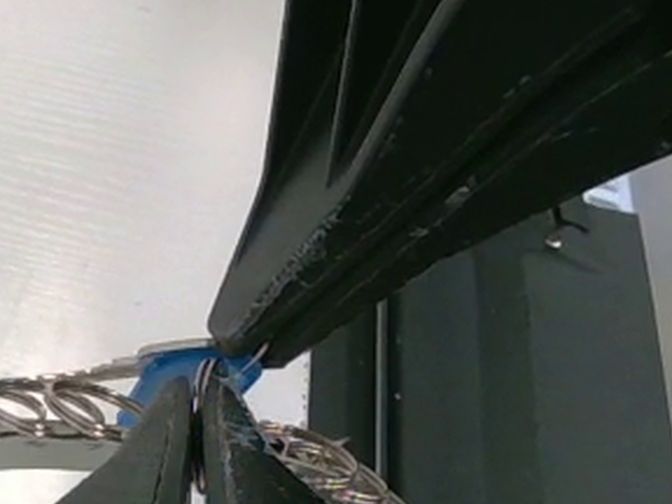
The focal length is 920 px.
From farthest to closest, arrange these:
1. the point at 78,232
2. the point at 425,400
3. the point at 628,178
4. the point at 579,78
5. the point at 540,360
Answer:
the point at 628,178, the point at 540,360, the point at 425,400, the point at 78,232, the point at 579,78

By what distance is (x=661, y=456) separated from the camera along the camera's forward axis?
0.409 m

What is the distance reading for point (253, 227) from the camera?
0.161 m

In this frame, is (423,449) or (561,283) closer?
(423,449)

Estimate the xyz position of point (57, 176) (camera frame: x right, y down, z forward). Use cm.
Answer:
(-11.3, -3.1, 36.2)

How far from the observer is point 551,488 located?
1.247 feet

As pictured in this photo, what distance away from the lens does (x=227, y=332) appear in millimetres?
154

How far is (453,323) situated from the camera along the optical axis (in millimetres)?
403

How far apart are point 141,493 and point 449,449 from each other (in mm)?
292

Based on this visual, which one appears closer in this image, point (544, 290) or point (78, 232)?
point (78, 232)

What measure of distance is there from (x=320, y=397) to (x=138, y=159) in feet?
0.409

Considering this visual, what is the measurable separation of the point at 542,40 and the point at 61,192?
0.279m

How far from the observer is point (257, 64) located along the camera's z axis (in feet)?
1.417

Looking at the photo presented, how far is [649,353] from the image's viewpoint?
43.5cm

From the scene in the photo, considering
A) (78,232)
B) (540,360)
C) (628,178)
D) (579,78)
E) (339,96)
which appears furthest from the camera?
(628,178)

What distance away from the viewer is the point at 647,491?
0.398 metres

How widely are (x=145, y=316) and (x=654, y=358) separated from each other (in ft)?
0.767

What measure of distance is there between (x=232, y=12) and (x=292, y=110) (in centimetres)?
29.7

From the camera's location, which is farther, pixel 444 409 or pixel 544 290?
pixel 544 290

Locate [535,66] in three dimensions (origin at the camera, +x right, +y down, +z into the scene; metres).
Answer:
(0.024, -0.023, 0.118)

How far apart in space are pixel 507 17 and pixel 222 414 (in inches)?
2.47

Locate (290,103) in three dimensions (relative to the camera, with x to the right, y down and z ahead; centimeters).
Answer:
(-0.8, -2.6, 16.2)

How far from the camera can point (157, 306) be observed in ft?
1.157
